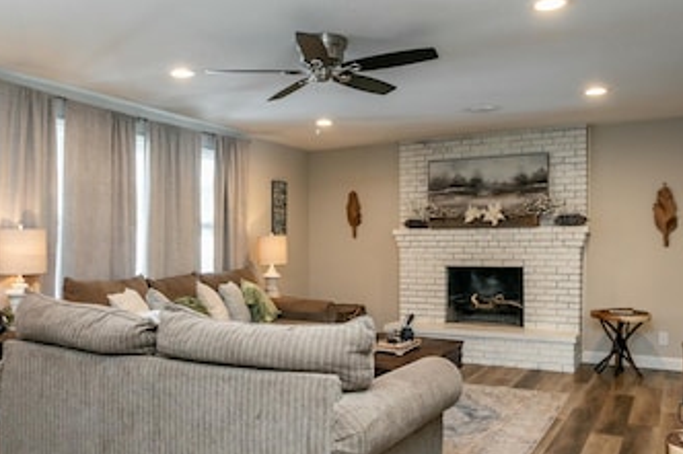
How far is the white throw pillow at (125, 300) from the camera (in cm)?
482.8
